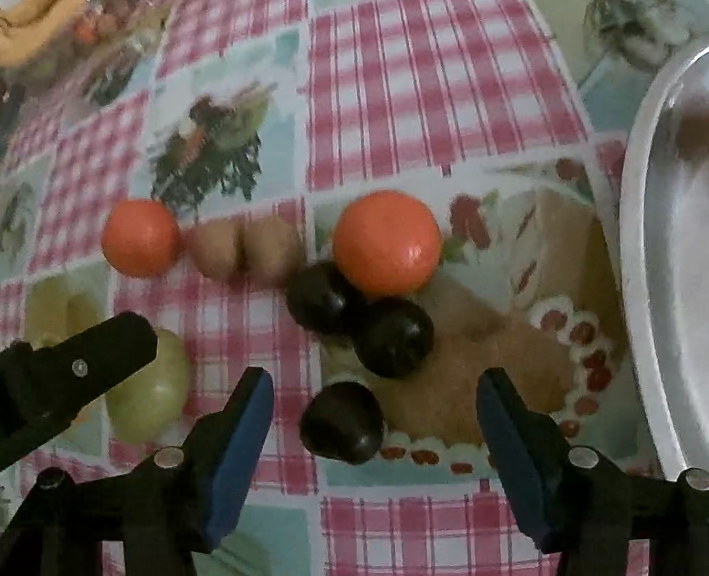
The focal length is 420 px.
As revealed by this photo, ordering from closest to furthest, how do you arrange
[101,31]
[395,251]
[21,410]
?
[21,410]
[395,251]
[101,31]

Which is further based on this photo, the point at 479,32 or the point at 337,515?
the point at 479,32

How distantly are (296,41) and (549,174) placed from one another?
6.24 inches

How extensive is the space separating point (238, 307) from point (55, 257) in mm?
173

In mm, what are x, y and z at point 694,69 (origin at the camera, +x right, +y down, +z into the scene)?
(127, -81, 103)

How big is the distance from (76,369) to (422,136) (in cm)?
15.2

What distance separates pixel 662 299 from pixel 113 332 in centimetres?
17.4

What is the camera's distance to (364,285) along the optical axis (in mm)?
136

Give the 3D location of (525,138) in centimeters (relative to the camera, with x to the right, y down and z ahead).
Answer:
(6.8, -6.0, 15.1)

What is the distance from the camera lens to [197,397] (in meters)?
0.173

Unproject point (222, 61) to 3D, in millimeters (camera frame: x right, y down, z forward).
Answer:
(-83, -140, 226)

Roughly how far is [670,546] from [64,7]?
1.660ft

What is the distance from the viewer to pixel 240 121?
0.205m

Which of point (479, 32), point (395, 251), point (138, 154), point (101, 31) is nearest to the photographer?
point (395, 251)

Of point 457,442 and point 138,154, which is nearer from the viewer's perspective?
point 457,442

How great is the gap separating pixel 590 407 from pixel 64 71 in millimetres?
526

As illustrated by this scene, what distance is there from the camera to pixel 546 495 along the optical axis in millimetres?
63

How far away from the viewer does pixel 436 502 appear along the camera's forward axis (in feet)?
0.430

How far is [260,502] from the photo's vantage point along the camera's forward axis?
0.498ft

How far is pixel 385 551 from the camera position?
0.132m

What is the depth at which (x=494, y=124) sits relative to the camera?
0.157 meters

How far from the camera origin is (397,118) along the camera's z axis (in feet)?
0.567

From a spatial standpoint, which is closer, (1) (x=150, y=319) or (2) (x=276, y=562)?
(2) (x=276, y=562)
